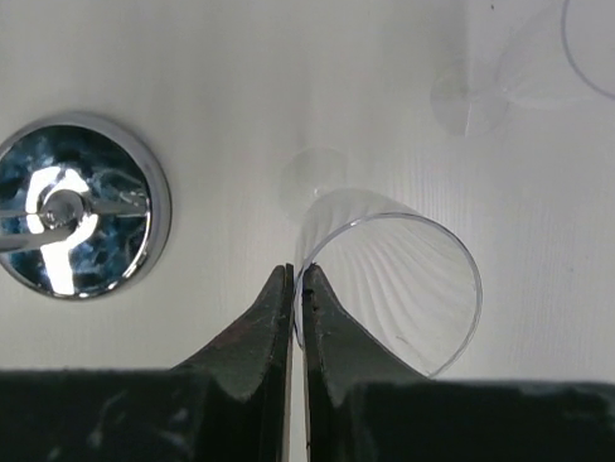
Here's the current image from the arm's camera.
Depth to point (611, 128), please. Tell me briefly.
Roughly 37.4 cm from the viewpoint.
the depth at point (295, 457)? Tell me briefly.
Looks like 10.9 cm.
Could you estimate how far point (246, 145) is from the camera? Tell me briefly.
38.5 cm from the camera.
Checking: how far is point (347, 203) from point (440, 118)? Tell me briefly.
9.8 cm or so.
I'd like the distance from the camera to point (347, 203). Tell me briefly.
Roughly 38.7 cm from the viewpoint.
